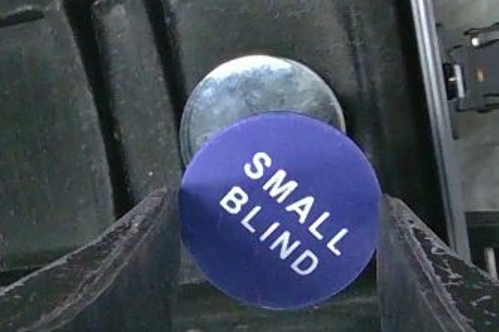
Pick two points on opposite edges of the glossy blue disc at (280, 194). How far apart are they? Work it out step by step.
Real span ≈ 4.7 cm
Edges: (280, 111), (280, 308)
Apparent span = 308 - 111 = 197 px
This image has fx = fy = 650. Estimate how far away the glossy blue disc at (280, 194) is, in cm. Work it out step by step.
Depth = focal length · real span / apparent span = 650 · 4.7 / 197 = 15.5 cm
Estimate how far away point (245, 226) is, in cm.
15.0
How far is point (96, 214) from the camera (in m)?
0.24
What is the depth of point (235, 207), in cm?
15.0
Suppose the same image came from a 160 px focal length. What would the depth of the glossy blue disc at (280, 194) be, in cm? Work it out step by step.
Depth = focal length · real span / apparent span = 160 · 4.7 / 197 = 3.8 cm
